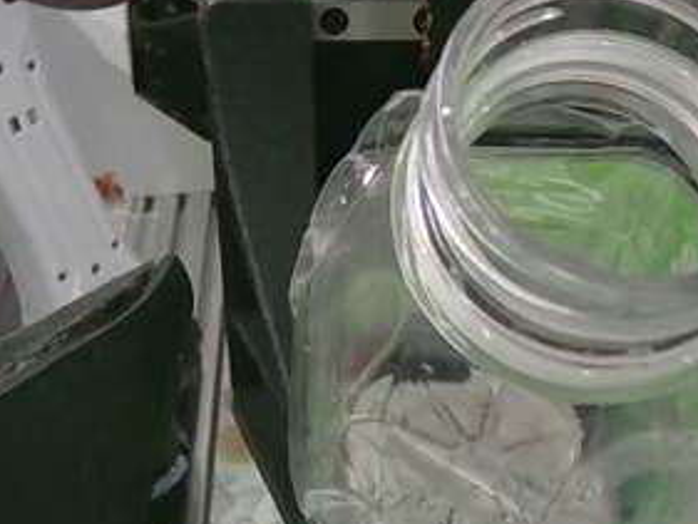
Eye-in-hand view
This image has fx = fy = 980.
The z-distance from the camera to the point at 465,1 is 7.9 in.
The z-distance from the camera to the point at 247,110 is 7.4 in.
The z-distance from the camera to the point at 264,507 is 26.1 in.
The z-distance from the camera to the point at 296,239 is 7.5 in.
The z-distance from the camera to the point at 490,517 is 4.5 in.
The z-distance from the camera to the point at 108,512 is 4.9 in.
